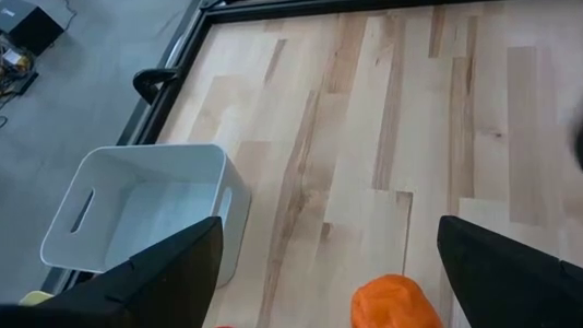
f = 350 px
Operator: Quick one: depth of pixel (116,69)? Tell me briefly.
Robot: I'd estimate 2.26 m.
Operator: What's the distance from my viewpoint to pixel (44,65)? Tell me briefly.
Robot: I'd estimate 2.56 m.
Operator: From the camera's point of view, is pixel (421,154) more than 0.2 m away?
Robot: Yep.
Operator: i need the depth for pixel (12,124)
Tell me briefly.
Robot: About 2.33 m.
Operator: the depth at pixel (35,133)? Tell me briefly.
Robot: 2.20 m or so.
